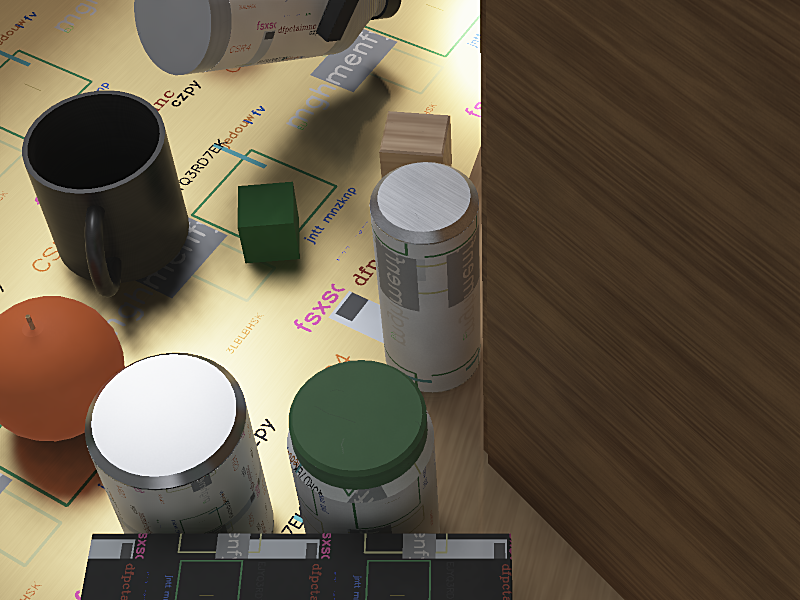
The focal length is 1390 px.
The Euclidean distance from the jar at [363, 452] to the cube at [268, 222] measures 9in.
Between the cube at [268, 222] and the point at [342, 383], the one more in the foreground is the point at [342, 383].
The range from the camera to the jar at [363, 452] is 24in.
The can at [428, 273] sits 27in from the camera.
The point at [439, 377] is at a depth of 29in.
Along the camera's viewing axis, the point at [679, 24] is 16in out.
Of the point at [93, 247] and the point at [370, 509], the one nearer the lens is the point at [370, 509].
